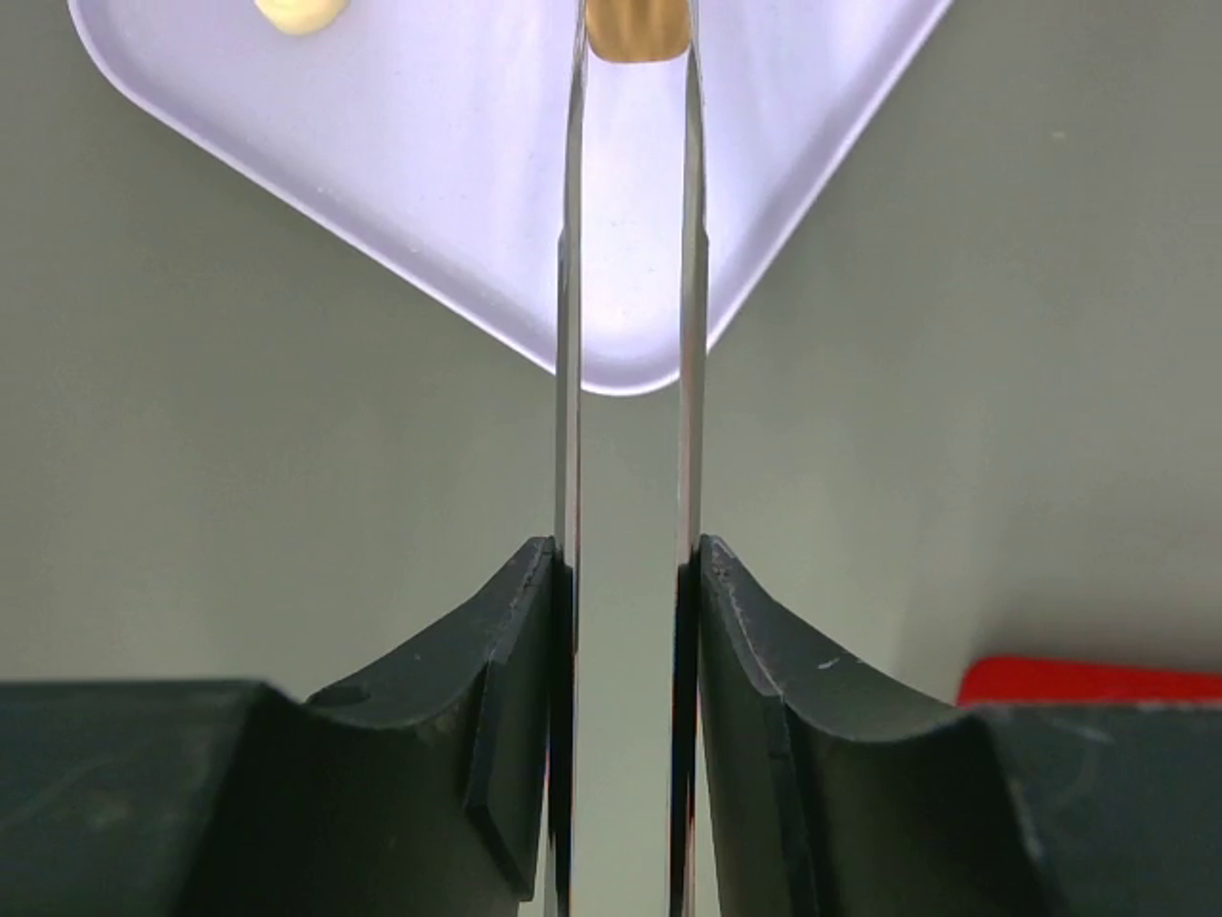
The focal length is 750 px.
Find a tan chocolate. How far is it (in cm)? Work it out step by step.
Location: (634, 29)
Edge pixels: (587, 32), (690, 32)
Apparent size = 690 − 587 = 103 px
Real size ≈ 2.1 cm
Distance = focal length × real size ÷ apparent size = 750 × 2.1 ÷ 103 = 15.3 cm
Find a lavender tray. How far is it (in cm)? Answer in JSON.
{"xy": [421, 172], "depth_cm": 23.6}
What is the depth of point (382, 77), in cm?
22.8
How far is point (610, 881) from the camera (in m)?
0.31
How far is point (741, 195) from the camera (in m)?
0.23
